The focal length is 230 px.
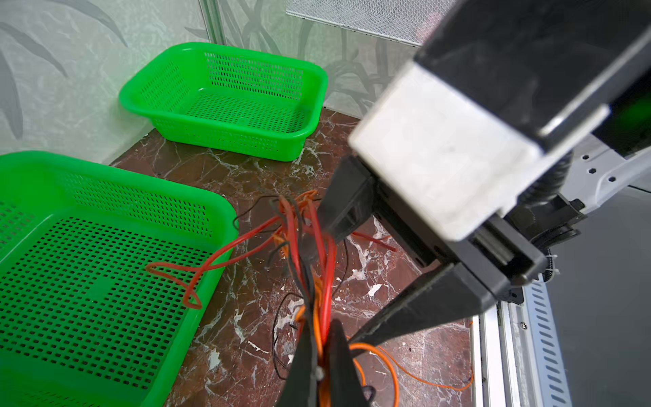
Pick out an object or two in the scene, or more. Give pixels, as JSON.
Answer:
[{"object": "cables", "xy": [318, 246]}]

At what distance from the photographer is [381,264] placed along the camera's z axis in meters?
0.392

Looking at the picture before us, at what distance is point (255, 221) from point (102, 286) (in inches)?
8.96

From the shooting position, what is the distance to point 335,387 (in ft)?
0.201

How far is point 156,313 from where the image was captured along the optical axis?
1.031 feet

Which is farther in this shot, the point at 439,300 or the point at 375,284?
the point at 375,284

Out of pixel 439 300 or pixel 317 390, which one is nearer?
pixel 317 390

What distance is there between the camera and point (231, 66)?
569 mm

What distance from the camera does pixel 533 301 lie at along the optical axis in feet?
1.245

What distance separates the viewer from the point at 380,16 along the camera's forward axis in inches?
16.91

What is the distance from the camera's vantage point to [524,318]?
361 mm

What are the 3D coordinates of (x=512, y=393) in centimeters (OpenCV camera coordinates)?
(25.5, 24.2, 30.9)

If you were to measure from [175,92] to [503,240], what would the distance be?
660mm

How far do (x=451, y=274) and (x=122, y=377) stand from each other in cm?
38.7

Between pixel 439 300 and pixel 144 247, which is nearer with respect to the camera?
pixel 439 300

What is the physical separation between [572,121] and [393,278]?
36.6 centimetres

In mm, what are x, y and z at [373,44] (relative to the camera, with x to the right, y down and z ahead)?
(118, -355, 551)

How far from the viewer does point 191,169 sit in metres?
0.465
